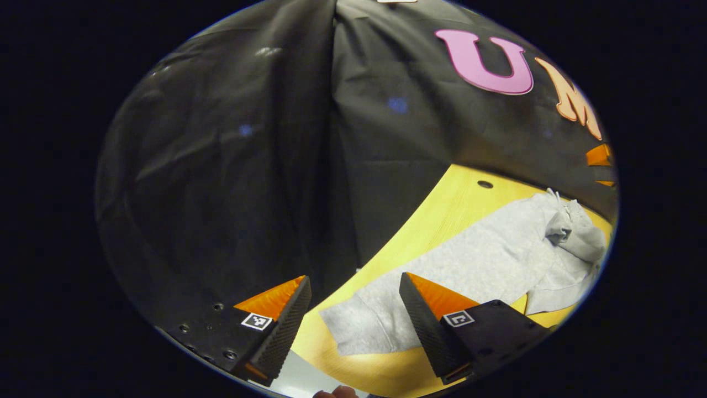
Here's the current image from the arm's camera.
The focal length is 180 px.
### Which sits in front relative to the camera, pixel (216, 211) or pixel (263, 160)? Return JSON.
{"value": "pixel (216, 211)"}

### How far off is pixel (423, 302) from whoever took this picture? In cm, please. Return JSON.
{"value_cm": 9.1}

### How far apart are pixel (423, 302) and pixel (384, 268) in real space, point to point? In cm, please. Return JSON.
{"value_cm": 14.8}

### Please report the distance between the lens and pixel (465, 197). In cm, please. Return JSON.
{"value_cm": 37.5}

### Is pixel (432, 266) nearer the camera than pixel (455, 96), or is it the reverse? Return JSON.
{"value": "pixel (432, 266)"}

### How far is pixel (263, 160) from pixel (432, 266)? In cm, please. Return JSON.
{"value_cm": 37.8}

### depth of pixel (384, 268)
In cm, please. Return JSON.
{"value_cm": 23.5}

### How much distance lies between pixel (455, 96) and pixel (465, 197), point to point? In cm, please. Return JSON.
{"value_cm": 36.0}

